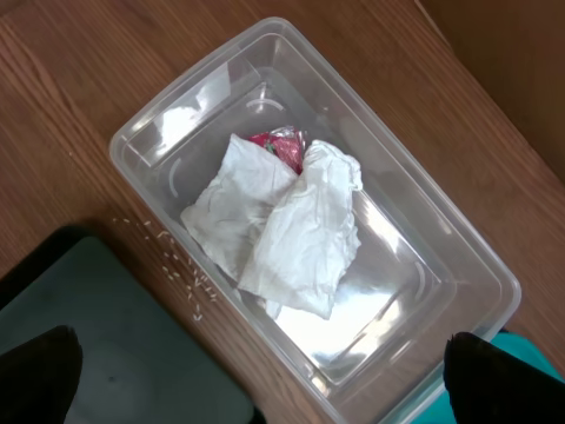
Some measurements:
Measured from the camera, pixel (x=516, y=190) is 17 inches away.
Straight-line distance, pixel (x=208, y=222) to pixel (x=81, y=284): 6 inches.
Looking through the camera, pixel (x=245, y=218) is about 14 inches away.
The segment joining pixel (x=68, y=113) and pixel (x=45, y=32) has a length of 4 inches.
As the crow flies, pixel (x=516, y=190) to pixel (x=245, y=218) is 12 inches.
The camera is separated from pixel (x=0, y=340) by 14 inches.
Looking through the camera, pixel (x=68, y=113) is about 15 inches away.
